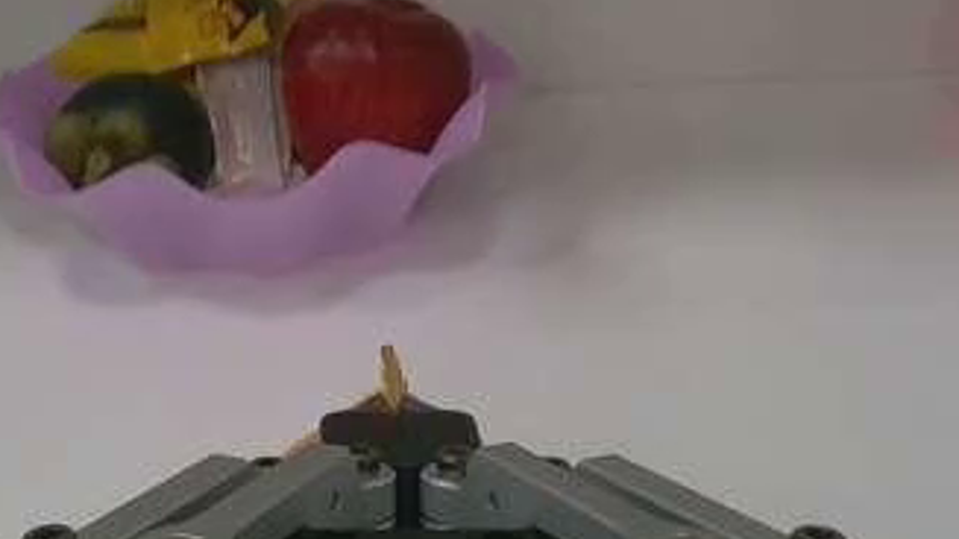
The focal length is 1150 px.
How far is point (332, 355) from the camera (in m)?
0.385
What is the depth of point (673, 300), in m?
0.403
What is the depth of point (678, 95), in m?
0.568
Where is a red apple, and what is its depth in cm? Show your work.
Pixel: (379, 68)
Endpoints: (282, 93), (467, 59)
Span in the image = sqrt((467 - 282)**2 + (93 - 59)**2) = 188 px
Actual span ~ 7.4 cm
Depth = focal length * actual span / span in the image = 1150 * 7.4 / 188 = 45.3 cm
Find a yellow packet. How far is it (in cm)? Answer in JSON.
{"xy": [221, 13], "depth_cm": 47.0}
